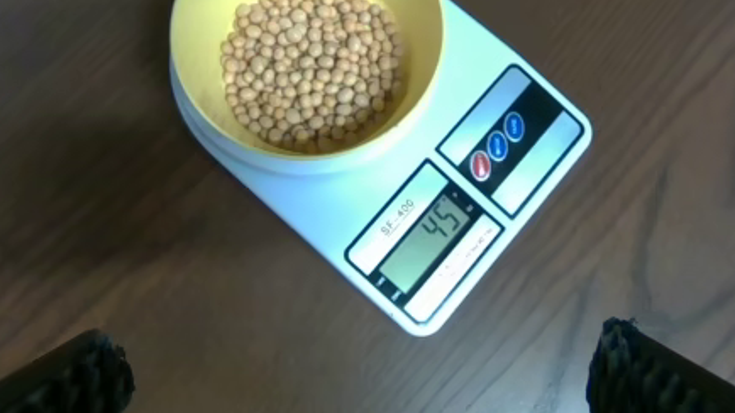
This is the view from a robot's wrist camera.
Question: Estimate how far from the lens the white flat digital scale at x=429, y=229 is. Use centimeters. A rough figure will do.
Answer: Estimated at 29 centimeters.

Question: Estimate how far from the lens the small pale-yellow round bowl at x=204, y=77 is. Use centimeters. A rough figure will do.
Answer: Estimated at 25 centimeters.

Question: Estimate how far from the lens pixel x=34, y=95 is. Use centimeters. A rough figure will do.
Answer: Estimated at 31 centimeters.

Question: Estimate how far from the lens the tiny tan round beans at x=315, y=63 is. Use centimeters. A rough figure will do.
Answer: Estimated at 27 centimeters.

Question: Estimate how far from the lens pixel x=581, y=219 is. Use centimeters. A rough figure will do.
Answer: Estimated at 31 centimeters.

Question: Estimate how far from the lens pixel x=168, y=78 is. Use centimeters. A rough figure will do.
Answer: Estimated at 31 centimeters.

